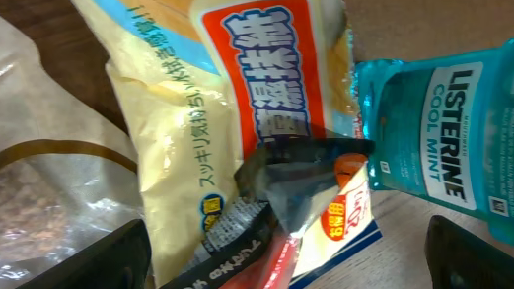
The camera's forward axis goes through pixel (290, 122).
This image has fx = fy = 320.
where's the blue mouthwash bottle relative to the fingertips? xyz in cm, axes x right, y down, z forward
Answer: [7.0, -3.5, 1.9]
